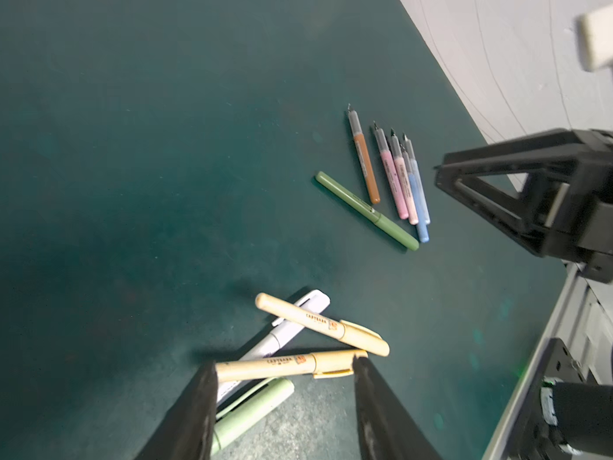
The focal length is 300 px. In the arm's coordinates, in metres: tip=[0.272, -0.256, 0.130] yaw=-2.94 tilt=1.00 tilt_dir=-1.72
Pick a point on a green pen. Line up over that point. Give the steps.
Green pen: at (390, 228)
Where the gripper would land: (191, 371)
Error right in the image: about 0.192 m
Error up in the image: about 0.124 m
Image right, in the arm's axes = (cos(yaw), sin(yaw)) = (cos(-2.94), sin(-2.94)) = (-0.980, -0.200)
Image up, in the arm's axes = (-sin(yaw), cos(yaw)) = (0.200, -0.980)
Move = error right * image right + error up * image up = 0.192 * (-0.980, -0.200) + 0.124 * (0.200, -0.980) = (-0.163, -0.160) m
Goal = tip + move = (0.272, -0.256) + (-0.163, -0.160) = (0.109, -0.416) m
Distance to move = sqrt((-0.163)^2 + (-0.160)^2) = 0.228 m
Lined up before the move (within 0.02 m)? 0.228 >= 0.02, so no
